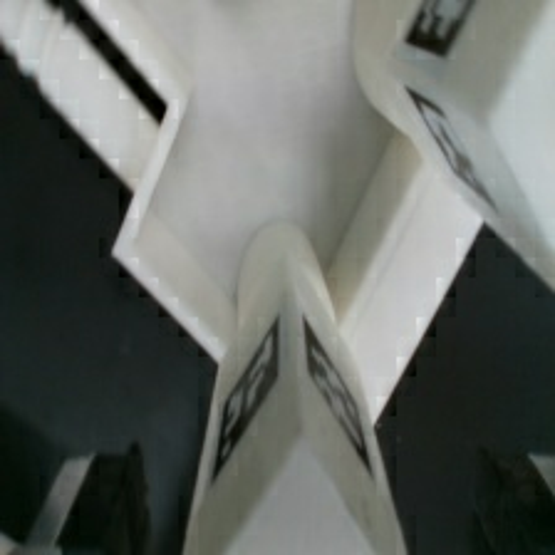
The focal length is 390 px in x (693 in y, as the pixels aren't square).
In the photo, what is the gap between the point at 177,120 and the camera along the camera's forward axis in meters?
0.114

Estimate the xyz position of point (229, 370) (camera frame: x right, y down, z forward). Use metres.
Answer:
(-0.015, 0.016, 0.112)

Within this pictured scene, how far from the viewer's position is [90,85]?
0.385 feet

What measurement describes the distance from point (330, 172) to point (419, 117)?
0.167 ft

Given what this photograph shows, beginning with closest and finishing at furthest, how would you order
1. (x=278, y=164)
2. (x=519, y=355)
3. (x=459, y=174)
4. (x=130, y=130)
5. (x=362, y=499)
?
(x=362, y=499) < (x=459, y=174) < (x=130, y=130) < (x=278, y=164) < (x=519, y=355)

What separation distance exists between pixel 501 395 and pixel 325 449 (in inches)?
5.94

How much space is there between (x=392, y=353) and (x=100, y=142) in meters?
0.103

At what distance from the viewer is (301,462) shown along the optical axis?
0.061 meters

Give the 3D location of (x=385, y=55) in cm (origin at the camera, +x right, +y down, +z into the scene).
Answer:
(2.7, -3.2, 10.2)

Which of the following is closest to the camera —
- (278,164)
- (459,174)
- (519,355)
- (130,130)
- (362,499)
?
(362,499)

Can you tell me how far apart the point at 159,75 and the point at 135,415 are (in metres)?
0.087

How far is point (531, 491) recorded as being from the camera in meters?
0.072

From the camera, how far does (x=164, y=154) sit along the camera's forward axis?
0.379 feet

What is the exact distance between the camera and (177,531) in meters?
0.177

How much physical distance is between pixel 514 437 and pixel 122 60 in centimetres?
19.4

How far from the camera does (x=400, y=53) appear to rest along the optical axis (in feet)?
0.311

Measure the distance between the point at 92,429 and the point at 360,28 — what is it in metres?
0.136

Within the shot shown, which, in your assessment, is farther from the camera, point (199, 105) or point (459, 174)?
point (199, 105)

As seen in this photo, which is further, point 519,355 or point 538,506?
point 519,355

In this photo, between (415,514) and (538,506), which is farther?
(415,514)

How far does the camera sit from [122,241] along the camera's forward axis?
0.118 meters

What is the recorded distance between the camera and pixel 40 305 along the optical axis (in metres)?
0.148

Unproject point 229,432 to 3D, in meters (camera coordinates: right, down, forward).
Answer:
(-0.012, 0.020, 0.089)
